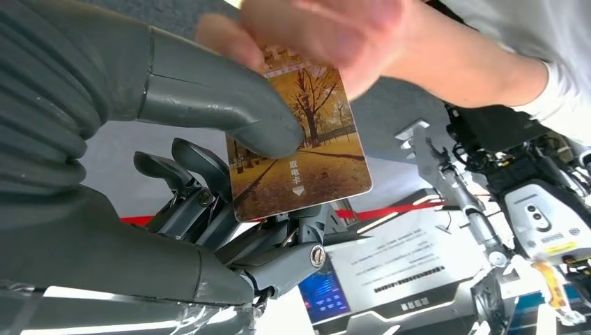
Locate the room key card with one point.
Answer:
(302,151)

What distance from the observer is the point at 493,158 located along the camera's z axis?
165.8 centimetres

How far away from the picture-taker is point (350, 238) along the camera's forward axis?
4.038 feet

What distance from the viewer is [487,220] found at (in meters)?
1.766
